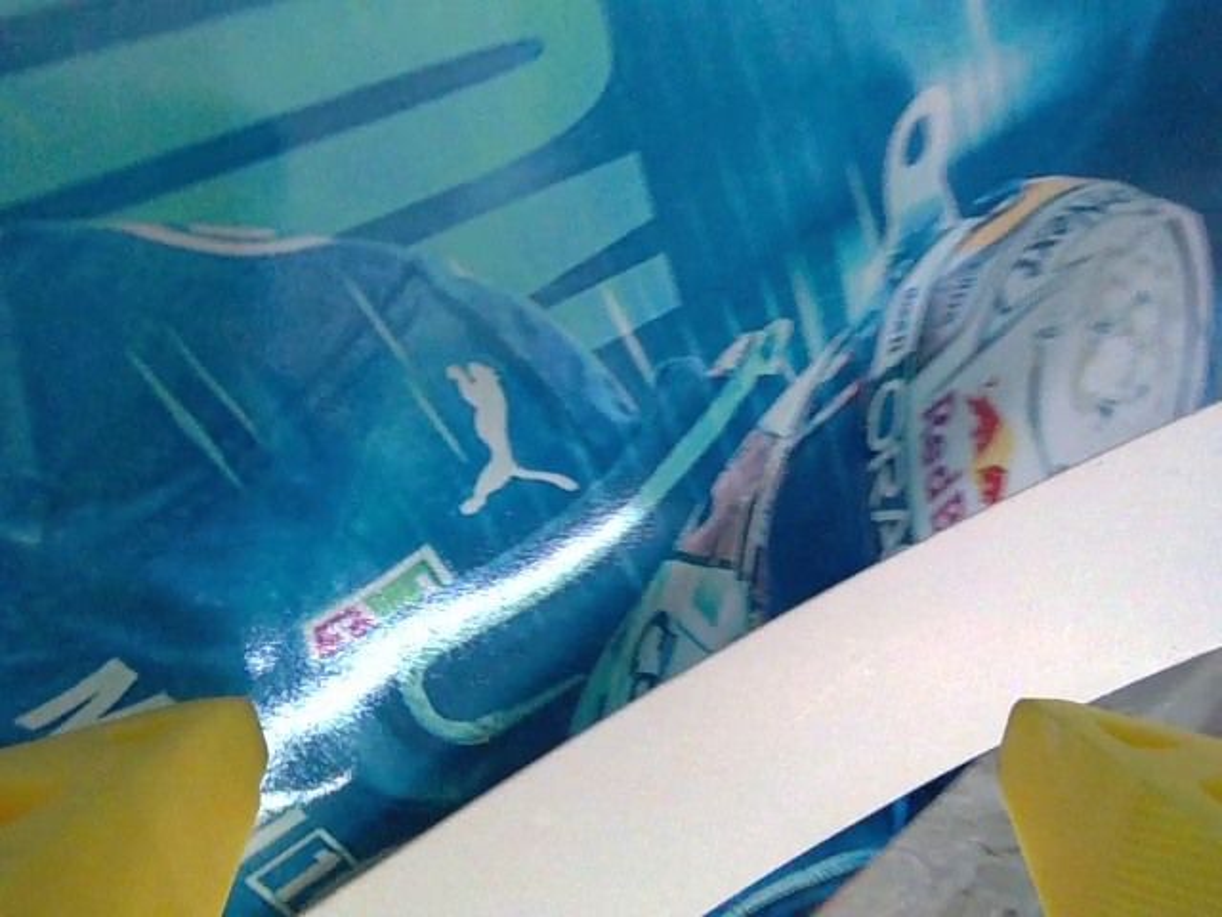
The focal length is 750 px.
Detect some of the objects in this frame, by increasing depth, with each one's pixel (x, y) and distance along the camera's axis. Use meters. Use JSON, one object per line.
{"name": "white strip", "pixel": [149, 232], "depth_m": 0.078}
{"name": "white strip", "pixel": [188, 425], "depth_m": 0.085}
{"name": "glossy blue poster", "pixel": [430, 386], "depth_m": 0.098}
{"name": "white strip", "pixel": [611, 302], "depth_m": 0.110}
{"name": "white strip", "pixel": [808, 304], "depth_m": 0.130}
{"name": "white strip", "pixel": [871, 234], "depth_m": 0.133}
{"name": "white strip", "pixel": [991, 58], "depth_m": 0.137}
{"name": "white strip", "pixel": [1104, 575], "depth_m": 0.157}

